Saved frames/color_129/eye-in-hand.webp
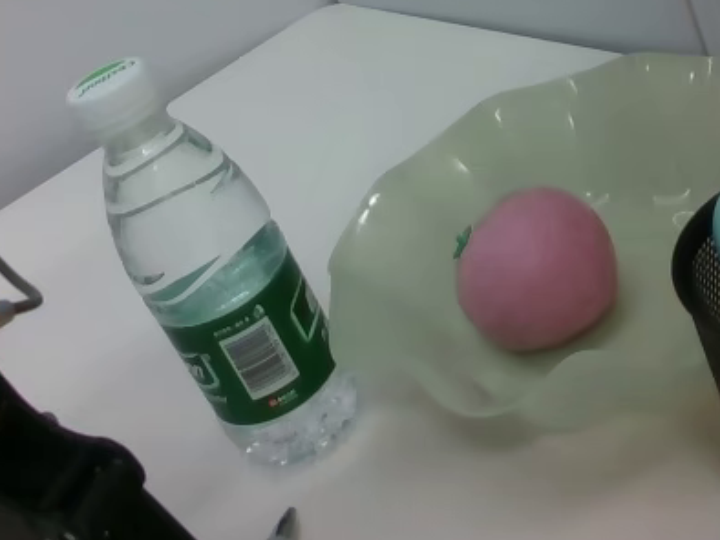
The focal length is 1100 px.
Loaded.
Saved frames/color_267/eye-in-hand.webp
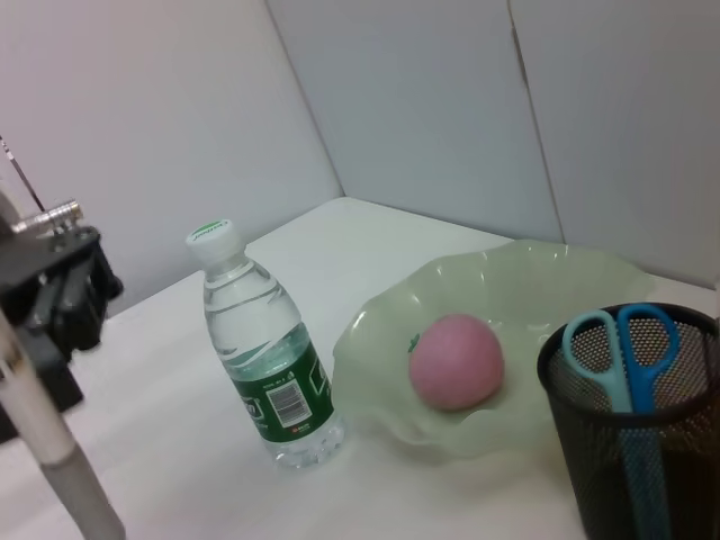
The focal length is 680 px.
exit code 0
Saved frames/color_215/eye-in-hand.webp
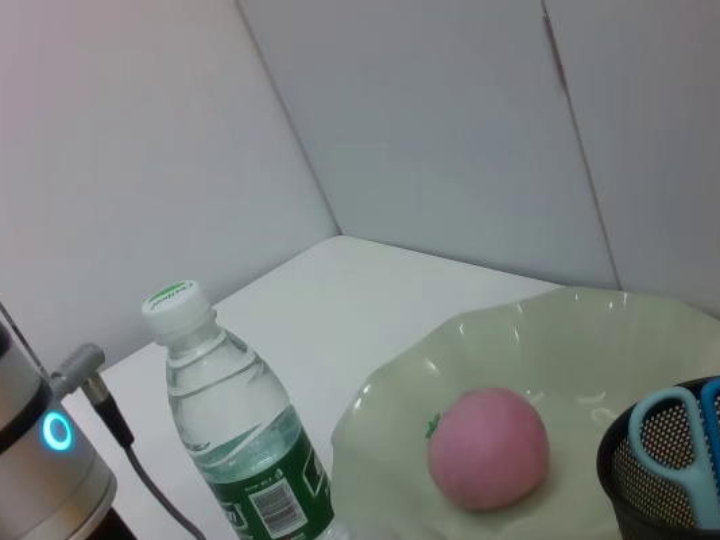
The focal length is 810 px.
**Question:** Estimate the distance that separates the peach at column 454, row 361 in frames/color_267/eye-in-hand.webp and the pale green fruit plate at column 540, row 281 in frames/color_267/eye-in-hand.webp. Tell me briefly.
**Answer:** approx 120 millimetres

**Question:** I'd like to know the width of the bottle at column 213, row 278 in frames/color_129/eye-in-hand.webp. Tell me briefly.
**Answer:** 58 millimetres

